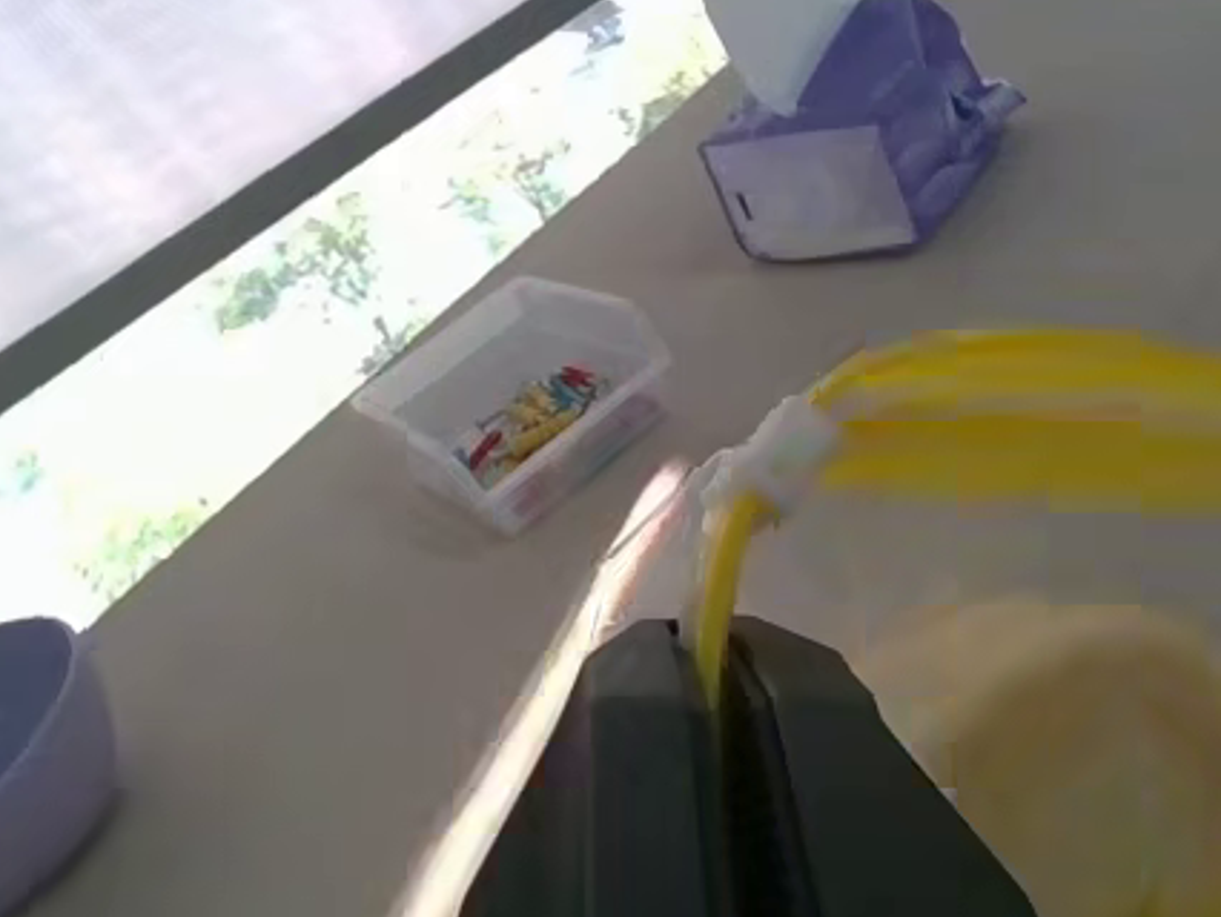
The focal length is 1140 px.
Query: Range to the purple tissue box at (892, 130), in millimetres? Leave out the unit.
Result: 448
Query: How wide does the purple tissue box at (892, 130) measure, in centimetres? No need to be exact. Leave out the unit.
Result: 8
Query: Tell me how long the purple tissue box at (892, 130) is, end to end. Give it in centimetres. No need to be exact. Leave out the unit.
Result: 13
